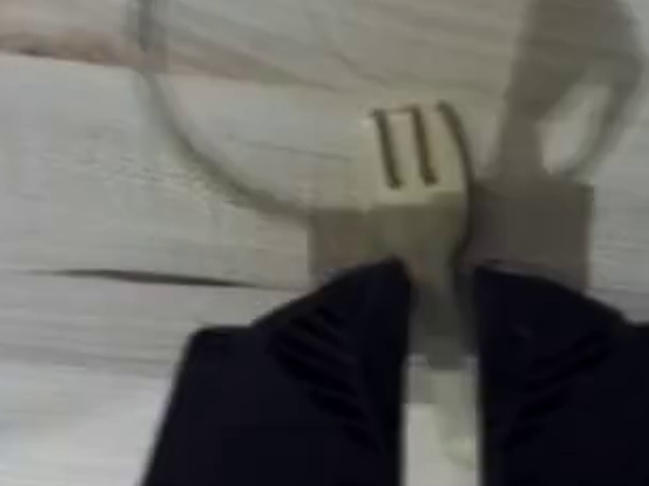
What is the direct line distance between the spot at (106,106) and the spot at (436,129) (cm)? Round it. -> 8 cm
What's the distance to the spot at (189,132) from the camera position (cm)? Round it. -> 20 cm
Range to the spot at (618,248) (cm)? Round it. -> 19 cm
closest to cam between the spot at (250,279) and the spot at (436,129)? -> the spot at (436,129)
